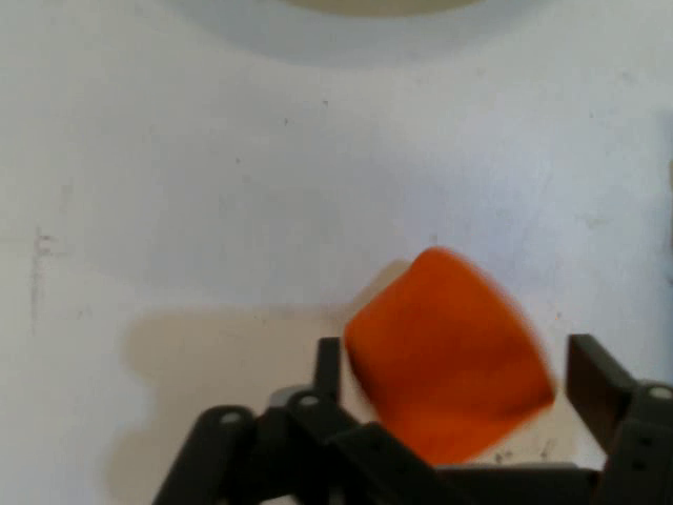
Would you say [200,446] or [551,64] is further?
[551,64]

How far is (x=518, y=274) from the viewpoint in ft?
0.778

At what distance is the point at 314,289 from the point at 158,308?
6.0 centimetres

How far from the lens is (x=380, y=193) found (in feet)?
0.793

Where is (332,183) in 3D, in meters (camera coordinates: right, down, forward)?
(-0.002, -0.026, 0.243)

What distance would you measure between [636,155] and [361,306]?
0.116 m

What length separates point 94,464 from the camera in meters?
0.243

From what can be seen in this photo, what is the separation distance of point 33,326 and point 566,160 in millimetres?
211

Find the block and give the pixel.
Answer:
(447, 354)

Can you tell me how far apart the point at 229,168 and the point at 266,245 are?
0.108 feet

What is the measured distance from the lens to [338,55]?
24.5 centimetres

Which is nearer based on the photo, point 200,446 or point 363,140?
point 200,446

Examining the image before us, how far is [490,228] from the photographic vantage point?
23.8 centimetres

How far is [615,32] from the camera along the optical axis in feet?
0.786

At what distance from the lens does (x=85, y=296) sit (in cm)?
24.6

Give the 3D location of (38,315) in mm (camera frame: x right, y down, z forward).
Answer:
(-115, 24, 246)

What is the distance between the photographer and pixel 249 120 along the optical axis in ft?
0.806
